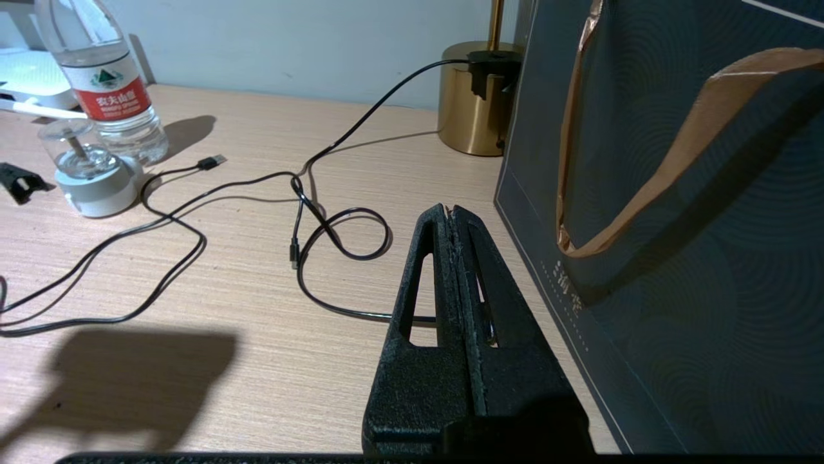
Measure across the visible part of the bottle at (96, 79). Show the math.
Real size ≈ 6.3 cm
Opposite edges: (75, 93), (132, 59)
Size in the image = √((132 − 75)² + (93 − 59)²) = 66 px
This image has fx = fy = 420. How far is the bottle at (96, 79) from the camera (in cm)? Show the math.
Distance = focal length × real size / size in the image = 420 × 6.3 / 66 = 40.1 cm
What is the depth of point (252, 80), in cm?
60.9
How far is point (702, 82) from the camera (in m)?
0.175
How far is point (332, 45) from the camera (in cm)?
56.0
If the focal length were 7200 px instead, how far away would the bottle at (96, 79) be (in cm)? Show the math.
Distance = focal length × real size / size in the image = 7200 × 6.3 / 66 = 687.3 cm
